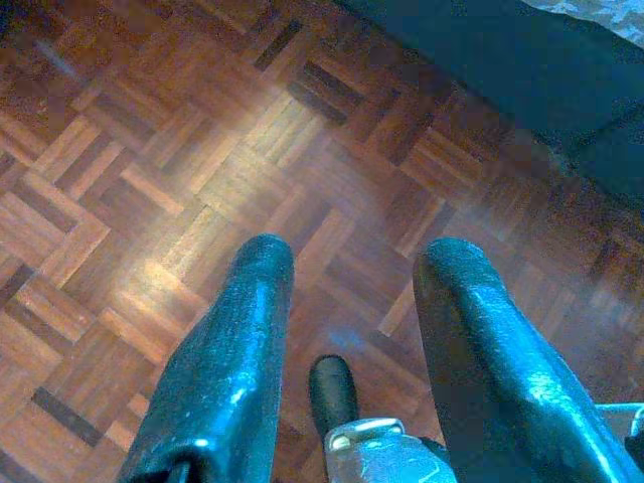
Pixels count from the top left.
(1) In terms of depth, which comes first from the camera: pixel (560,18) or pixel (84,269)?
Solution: pixel (560,18)
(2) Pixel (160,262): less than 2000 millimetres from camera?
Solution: yes
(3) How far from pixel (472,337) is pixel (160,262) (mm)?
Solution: about 689 millimetres
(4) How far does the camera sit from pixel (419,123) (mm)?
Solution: about 760 millimetres
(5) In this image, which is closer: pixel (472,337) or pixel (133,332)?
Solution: pixel (472,337)
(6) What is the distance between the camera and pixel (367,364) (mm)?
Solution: about 672 millimetres
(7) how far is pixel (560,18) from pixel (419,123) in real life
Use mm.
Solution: about 277 millimetres
